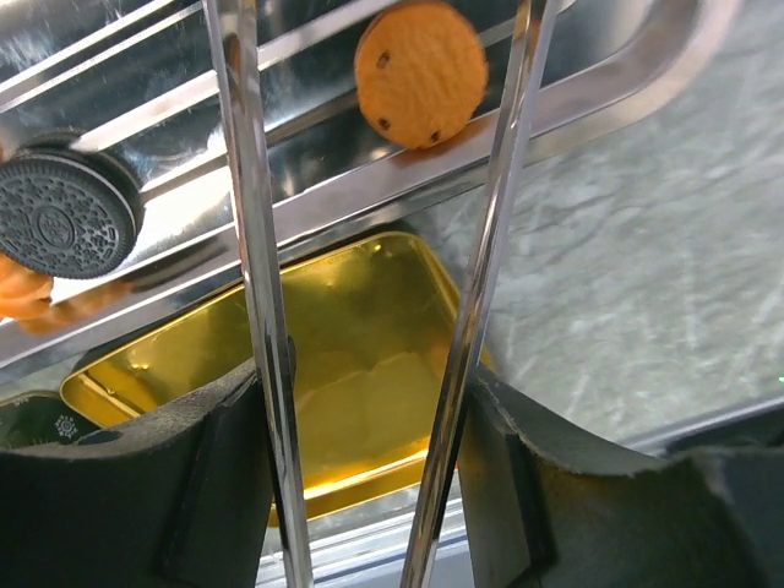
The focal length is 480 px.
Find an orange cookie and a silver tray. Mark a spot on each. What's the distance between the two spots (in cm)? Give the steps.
Orange cookie: pixel (422, 75), depth ≈ 14.7 cm
Silver tray: pixel (614, 85), depth ≈ 15.8 cm
Offset in the image plane ≈ 6.5 cm
Depth offset = 15.8 - 14.7 = 1.1 cm
Straight-line distance = sqrt(offset in the image plane^2 + depth offset^2) = sqrt(6.5^2 + 1.1^2) = 6.6 cm
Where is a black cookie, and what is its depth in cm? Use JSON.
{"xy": [64, 221], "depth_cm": 15.6}
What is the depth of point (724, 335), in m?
0.26
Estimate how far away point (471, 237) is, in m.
0.20
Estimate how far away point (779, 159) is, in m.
0.19
